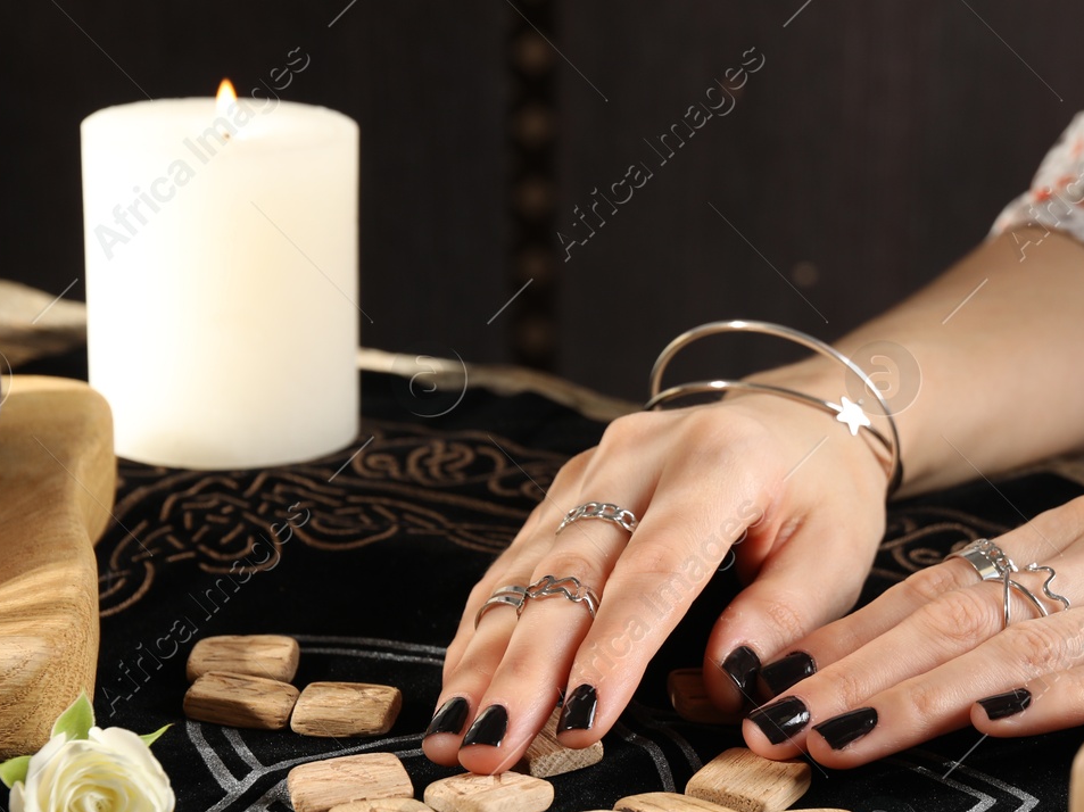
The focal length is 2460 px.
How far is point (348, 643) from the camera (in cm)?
55.9
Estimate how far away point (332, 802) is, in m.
0.481
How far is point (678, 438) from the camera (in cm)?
58.2
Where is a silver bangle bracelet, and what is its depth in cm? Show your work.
Position in the image: (795, 395)
Edge pixels: (680, 333), (895, 419)
Size in pixels = √((895 - 680)² + (419 - 333)²) = 232 px
Actual size ≈ 5.7 cm
Distance from the camera = focal length × actual size / size in pixels = 2460 × 5.7 / 232 = 60.4 cm
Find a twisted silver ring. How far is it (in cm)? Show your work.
Position in the image: (1004, 572)
Edge pixels: (956, 548), (1066, 609)
Size in pixels = √((1066 - 956)² + (609 - 548)²) = 126 px
Actual size ≈ 2.9 cm
Distance from the camera = focal length × actual size / size in pixels = 2460 × 2.9 / 126 = 56.6 cm
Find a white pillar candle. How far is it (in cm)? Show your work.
Position in the image: (224, 276)
Edge pixels: (209, 99), (238, 466)
Size in pixels = √((238 - 209)² + (466 - 99)²) = 368 px
Actual size ≈ 9.6 cm
Distance from the camera = focal length × actual size / size in pixels = 2460 × 9.6 / 368 = 64.2 cm
